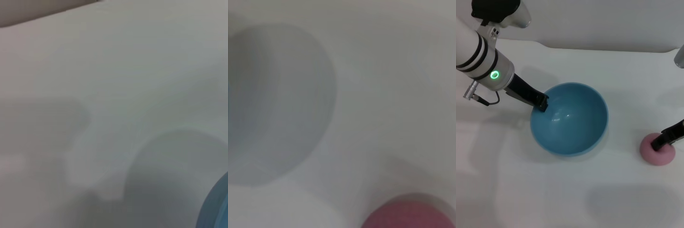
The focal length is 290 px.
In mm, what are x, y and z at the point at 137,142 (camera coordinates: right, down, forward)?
(24, 29, 286)

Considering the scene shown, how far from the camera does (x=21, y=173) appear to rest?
0.252 m

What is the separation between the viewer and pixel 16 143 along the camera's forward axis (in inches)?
10.27

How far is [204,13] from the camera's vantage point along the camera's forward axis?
1.230 feet

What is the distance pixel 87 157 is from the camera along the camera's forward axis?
269 mm

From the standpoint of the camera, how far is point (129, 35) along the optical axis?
335 millimetres

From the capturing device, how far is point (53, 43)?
31.0 centimetres

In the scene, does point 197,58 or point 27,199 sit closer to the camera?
point 27,199

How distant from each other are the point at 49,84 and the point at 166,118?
125 mm

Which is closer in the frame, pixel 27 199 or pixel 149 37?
pixel 27 199

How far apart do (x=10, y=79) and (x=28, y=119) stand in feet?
0.150

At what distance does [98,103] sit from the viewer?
293 millimetres

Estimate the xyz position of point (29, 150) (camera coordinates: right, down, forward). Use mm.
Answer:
(-75, 33, 261)

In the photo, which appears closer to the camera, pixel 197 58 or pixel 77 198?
pixel 77 198

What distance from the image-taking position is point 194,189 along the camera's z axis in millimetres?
279

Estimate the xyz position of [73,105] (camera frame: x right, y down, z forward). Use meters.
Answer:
(-0.040, -0.008, 0.286)

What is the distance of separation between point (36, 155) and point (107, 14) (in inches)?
7.21

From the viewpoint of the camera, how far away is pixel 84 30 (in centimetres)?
32.5

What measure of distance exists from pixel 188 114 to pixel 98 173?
0.388 ft

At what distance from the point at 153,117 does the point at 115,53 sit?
84mm

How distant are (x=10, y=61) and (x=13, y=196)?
0.429ft
